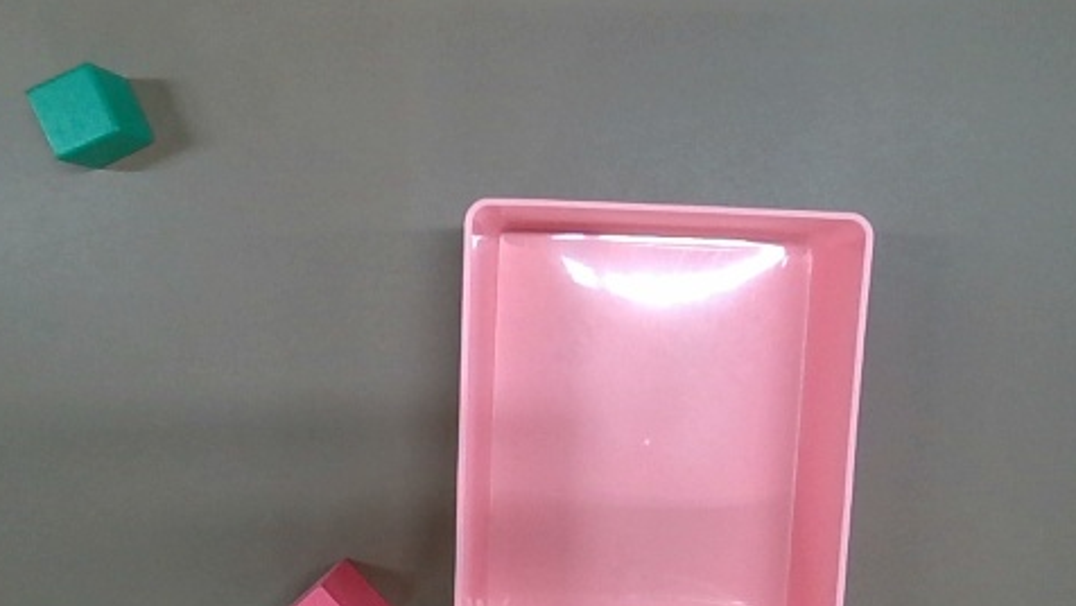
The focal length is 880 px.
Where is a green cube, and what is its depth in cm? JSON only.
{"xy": [87, 107], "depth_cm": 56.7}
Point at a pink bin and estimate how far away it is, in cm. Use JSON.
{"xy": [665, 356], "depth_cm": 61.9}
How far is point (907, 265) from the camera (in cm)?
60.7
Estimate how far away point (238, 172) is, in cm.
62.1
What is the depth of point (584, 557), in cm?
63.9
